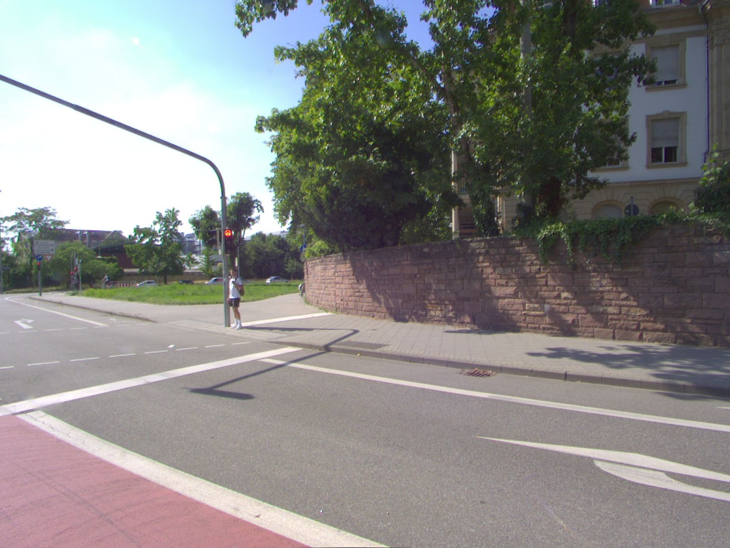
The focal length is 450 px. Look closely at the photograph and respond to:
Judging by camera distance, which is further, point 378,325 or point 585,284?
point 378,325

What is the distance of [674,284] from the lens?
913 centimetres

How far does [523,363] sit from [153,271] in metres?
81.1

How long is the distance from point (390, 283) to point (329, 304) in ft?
16.5

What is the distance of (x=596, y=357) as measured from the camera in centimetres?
830

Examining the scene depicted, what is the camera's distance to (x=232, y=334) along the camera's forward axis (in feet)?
42.3

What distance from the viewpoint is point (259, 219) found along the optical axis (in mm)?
53902

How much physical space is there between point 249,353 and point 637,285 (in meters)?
8.34

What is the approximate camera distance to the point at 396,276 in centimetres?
1464

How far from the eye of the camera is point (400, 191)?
46.8ft

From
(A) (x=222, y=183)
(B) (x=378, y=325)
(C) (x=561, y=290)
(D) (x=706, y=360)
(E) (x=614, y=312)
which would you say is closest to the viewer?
(D) (x=706, y=360)

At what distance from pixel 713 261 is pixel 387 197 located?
8.53 metres

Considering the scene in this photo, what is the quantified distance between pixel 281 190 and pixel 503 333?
33280 mm

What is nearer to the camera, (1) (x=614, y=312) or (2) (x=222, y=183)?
(1) (x=614, y=312)

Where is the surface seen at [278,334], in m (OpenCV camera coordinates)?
(-2.50, 1.66, 12.81)

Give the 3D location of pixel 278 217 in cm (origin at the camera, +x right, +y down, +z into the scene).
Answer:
(-756, -470, 3892)

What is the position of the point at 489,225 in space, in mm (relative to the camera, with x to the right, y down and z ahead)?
(3514, -1312, 12771)

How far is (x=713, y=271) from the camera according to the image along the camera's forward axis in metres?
8.74

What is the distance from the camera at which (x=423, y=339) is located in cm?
1071

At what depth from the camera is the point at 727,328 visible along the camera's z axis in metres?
8.64

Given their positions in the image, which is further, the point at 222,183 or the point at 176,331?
the point at 222,183

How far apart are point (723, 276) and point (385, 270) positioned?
8.89 metres

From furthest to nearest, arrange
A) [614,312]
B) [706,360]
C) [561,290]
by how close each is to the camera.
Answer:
[561,290] → [614,312] → [706,360]
